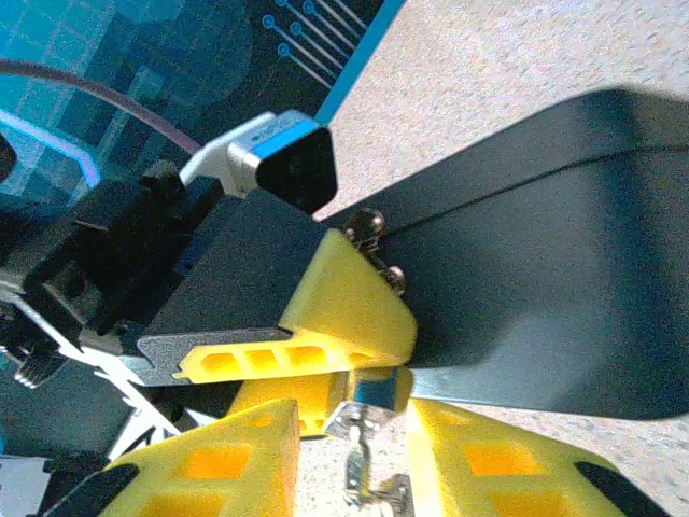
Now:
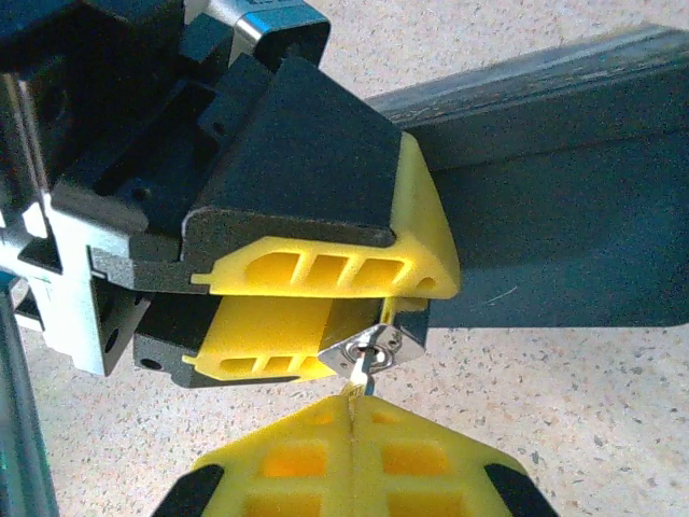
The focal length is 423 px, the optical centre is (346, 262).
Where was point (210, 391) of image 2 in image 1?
[319, 445]
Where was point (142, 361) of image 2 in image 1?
moved
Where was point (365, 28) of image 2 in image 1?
[429, 104]
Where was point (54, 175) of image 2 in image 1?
moved
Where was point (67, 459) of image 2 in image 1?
hidden
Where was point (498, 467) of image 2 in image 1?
on the gripper
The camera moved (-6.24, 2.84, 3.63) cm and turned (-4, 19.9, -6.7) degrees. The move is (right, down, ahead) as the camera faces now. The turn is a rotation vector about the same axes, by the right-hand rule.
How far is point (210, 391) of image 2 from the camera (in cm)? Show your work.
Match in image 1: (319, 445)
Lens distortion: small
With the camera's turn undone = (319, 445) rotated by (4, -19.9, 6.7) degrees = (143, 413)
Parallax in x = 143 - 210 = -67 px
Pixels from centre = 143 - 346 = -203 px
Depth = (focal length × move right - pixels from centre × move ahead) / parallax = (423 × (-6.24) - (-203) × 3.63) / (-67) = (-2639.52 - (-736.89)) / (-67) = -1902.63 / (-67) = 28.4 cm
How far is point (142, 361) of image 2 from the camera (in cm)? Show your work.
Match in image 1: it moved, so can't triangulate
Estimated depth ≈ 11.3 cm
